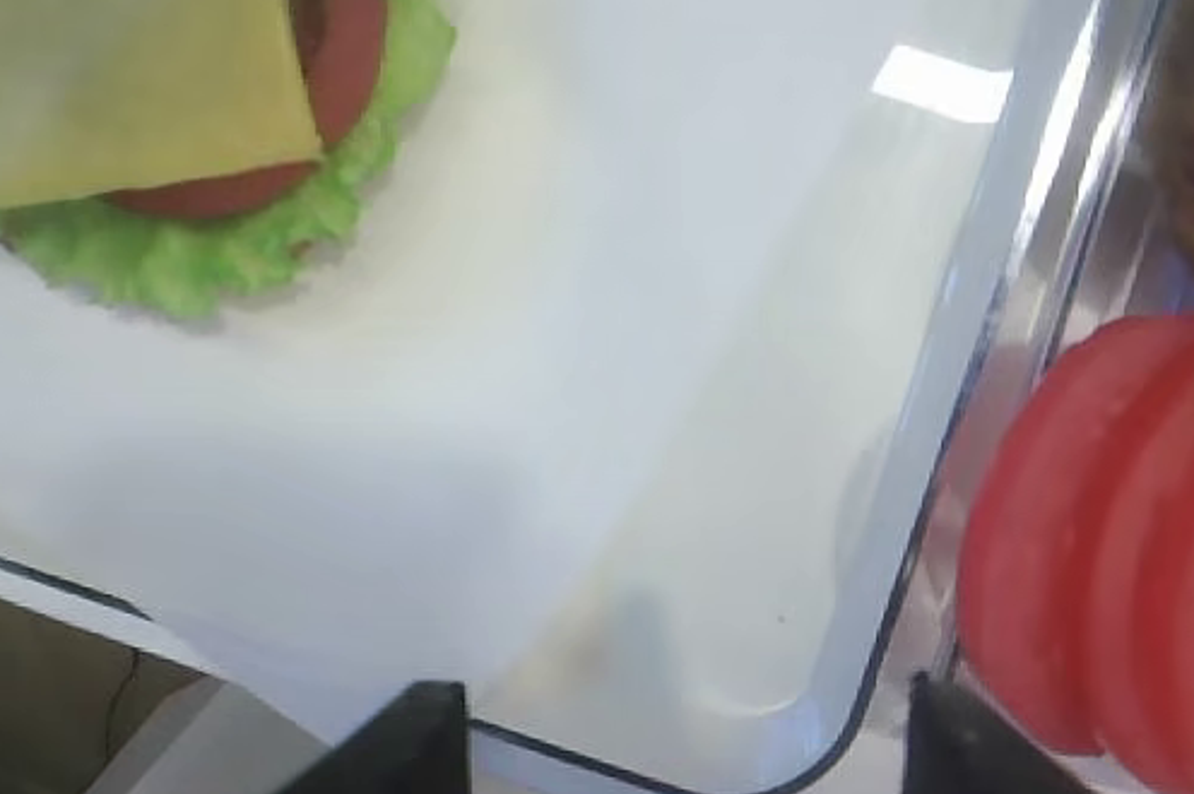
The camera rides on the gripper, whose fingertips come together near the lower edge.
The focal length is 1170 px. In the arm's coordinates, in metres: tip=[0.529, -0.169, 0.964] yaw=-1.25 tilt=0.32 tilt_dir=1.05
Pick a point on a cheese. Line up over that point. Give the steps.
Cheese: at (51, 95)
Going straight down, the gripper lands at: (812, 563)
Offset right in the picture: about -0.133 m
Offset up in the picture: about 0.088 m
Picture right, in the arm's axes = (cos(yaw), sin(yaw)) = (cos(-1.25), sin(-1.25)) = (0.315, -0.949)
Picture up, in the arm's axes = (-sin(yaw), cos(yaw)) = (0.949, 0.315)
Move = offset right * picture right + offset up * picture up = -0.133 * (0.315, -0.949) + 0.088 * (0.949, 0.315) = (0.042, 0.154) m
New position = tip + move = (0.529, -0.169) + (0.042, 0.154) = (0.571, -0.015) m
Distance to move = sqrt(0.042^2 + 0.154^2) = 0.160 m
Already lined up (within 0.02 m)? 0.160 >= 0.02, so no
